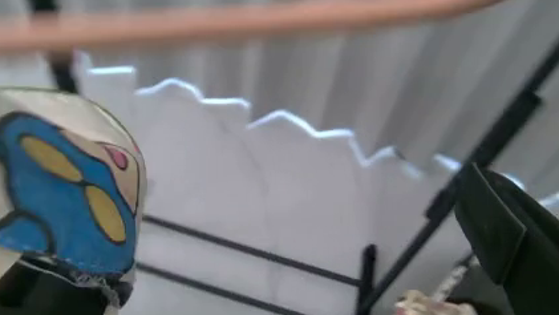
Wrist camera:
What's the depth of point <387, 215> in this frame? -> 4.4ft.
Camera-wise, point <267, 211> or point <171, 273>, which is closer? -> Point <171, 273>.
What distance separates point <186, 96> from the camera? -> 5.0ft.
Length of the straight line joining point <387, 215> and point <171, 273>? -> 2.2ft.
